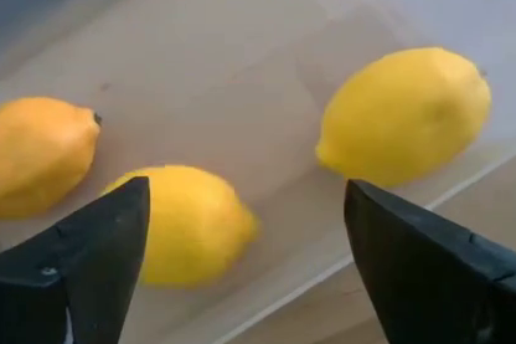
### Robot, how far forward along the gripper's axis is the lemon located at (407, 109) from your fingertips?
4.1 centimetres.

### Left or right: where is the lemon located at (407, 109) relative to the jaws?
Right.

